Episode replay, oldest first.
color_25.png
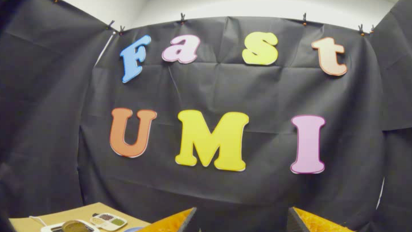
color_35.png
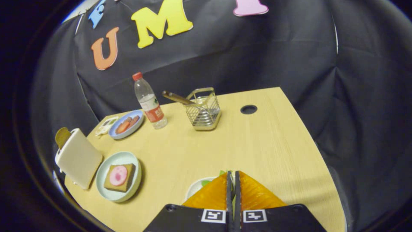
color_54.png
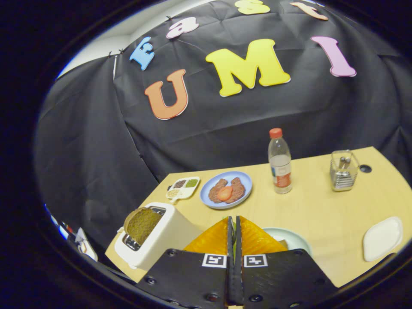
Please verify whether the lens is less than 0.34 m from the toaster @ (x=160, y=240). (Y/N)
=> Y.
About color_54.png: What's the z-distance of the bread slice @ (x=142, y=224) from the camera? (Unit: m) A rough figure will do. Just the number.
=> 0.25
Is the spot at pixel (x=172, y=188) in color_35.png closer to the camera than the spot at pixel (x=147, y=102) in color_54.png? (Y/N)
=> Y.
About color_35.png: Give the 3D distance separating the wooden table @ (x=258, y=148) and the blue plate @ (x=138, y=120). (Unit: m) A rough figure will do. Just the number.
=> 0.56
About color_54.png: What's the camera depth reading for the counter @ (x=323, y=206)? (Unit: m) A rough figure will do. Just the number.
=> 0.26
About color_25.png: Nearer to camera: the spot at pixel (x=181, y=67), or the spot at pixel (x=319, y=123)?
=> spot at pixel (x=319, y=123)
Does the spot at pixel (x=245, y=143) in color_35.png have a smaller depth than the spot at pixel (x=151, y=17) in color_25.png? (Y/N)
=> Y.
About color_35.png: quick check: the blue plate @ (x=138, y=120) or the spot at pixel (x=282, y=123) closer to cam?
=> spot at pixel (x=282, y=123)
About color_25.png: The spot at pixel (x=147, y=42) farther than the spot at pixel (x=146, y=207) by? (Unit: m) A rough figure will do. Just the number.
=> 0.27
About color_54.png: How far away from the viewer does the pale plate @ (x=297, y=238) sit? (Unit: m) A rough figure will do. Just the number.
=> 0.20
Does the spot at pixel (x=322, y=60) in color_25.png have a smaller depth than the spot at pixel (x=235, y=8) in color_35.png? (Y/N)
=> N.
